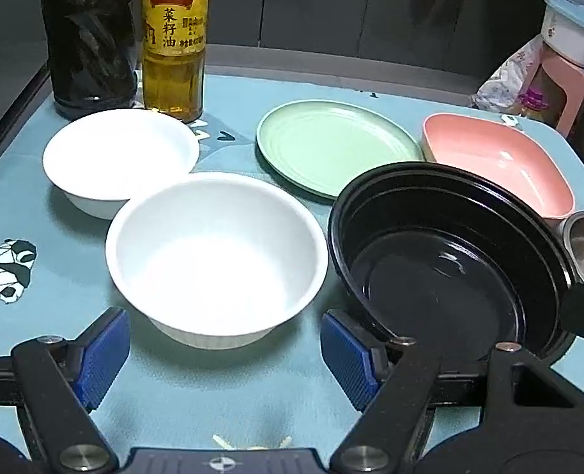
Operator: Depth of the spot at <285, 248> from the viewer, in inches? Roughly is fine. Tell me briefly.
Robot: 10 in.
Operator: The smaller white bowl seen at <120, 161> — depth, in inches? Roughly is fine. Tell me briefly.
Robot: Somewhere near 12 in.
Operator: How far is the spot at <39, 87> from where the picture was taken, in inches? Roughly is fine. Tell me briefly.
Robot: Maybe 24 in.
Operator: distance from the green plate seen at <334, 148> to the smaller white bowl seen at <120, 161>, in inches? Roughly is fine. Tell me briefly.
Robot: 7 in
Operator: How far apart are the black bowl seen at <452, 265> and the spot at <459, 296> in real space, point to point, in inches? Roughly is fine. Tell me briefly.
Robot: Best guess: 1 in.
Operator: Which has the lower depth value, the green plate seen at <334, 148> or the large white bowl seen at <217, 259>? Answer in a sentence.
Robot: The large white bowl is nearer the lens.
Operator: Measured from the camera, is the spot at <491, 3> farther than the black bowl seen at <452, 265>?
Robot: Yes.
